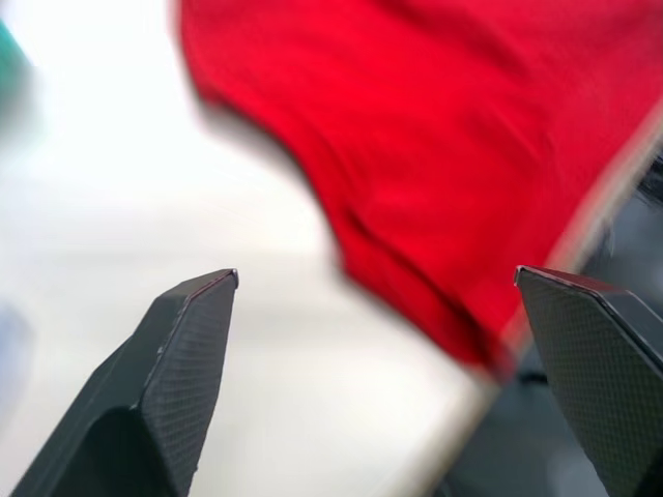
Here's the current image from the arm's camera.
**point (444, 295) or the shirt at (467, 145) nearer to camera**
Point (444, 295).

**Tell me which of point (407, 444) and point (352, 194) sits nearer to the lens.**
Point (407, 444).

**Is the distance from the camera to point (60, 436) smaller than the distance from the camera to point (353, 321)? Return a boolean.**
True

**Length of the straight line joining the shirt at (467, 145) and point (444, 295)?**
9.7 cm.

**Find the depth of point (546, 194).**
22.6 cm.

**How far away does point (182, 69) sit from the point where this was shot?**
23.8 cm.

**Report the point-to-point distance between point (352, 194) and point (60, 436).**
17.3 cm.

